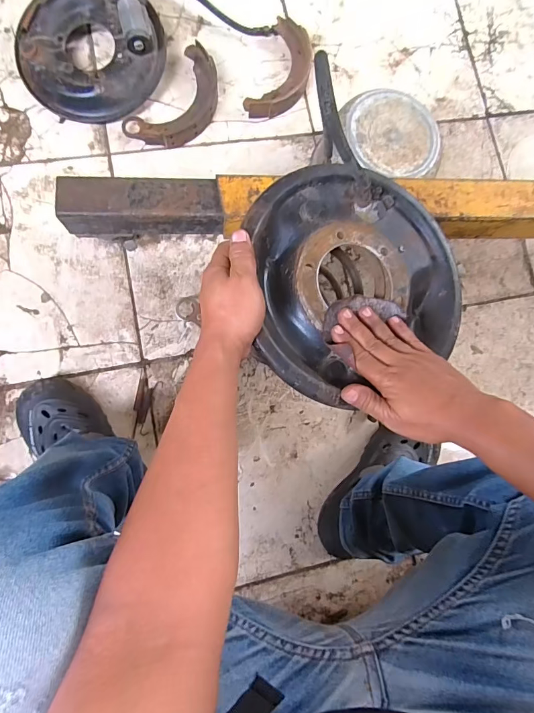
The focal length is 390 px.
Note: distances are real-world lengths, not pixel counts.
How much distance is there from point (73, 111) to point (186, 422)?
0.71 metres

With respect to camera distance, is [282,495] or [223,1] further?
[223,1]

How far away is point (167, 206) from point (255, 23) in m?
0.52

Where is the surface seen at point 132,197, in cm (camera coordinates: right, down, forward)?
(-19.3, -22.9, 55.4)

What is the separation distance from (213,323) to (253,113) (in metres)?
0.60

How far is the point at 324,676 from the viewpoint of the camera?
0.33m

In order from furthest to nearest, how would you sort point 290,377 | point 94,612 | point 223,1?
1. point 223,1
2. point 290,377
3. point 94,612

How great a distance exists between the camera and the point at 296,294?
1.346 ft

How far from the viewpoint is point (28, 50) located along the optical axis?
0.69m

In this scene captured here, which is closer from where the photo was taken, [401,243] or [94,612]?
[94,612]

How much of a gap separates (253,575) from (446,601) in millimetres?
389

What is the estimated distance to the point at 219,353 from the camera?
33.3 centimetres

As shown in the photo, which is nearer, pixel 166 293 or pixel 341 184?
pixel 341 184

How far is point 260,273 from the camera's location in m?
0.41

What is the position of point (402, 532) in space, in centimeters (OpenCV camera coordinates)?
(18.4, 23.9, 52.4)

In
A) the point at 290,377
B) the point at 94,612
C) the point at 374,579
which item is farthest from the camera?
the point at 374,579

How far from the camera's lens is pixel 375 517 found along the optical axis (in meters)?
0.56

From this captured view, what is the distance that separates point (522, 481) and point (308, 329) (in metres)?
0.23

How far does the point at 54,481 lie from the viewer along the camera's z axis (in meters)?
0.38

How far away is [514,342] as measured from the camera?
0.78 meters

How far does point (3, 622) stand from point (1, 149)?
2.618 ft

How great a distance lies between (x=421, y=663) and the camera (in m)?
0.32

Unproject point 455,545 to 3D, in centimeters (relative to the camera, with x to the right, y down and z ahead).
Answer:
(19.0, 19.1, 39.1)
